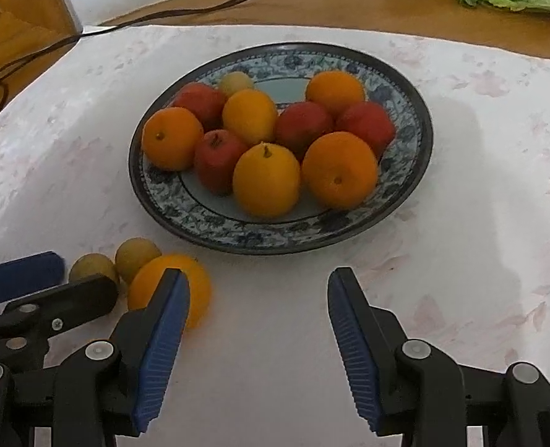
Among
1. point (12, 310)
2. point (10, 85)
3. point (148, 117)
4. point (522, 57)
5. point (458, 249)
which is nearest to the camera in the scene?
point (12, 310)

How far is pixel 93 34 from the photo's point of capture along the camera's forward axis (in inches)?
15.20

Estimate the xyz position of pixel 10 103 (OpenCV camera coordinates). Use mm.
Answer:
(-285, -121, 323)

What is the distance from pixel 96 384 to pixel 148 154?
15.2 cm

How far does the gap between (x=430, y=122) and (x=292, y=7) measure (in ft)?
0.795

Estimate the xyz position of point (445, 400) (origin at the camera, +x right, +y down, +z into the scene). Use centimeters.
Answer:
(3.4, 3.6, 6.5)

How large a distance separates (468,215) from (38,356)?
0.639ft

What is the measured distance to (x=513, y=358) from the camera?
0.441 ft

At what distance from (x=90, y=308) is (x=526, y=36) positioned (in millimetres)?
410

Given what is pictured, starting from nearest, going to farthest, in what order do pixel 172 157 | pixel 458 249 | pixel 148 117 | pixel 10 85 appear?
pixel 458 249
pixel 172 157
pixel 148 117
pixel 10 85

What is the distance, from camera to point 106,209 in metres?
0.214

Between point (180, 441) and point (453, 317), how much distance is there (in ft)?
0.414

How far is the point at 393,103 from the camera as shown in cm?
21.8

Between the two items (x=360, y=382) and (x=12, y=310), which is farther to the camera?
(x=12, y=310)

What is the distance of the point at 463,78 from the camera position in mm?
240

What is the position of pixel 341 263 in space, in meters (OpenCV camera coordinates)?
(0.031, 0.019, 0.175)

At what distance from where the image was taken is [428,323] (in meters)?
0.152

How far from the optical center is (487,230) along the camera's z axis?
17.0cm

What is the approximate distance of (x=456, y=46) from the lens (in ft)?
0.882

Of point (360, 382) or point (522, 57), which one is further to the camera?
point (522, 57)

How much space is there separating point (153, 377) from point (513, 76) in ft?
0.982

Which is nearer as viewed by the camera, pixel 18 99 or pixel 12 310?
pixel 12 310

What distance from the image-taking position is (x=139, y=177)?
20.1cm
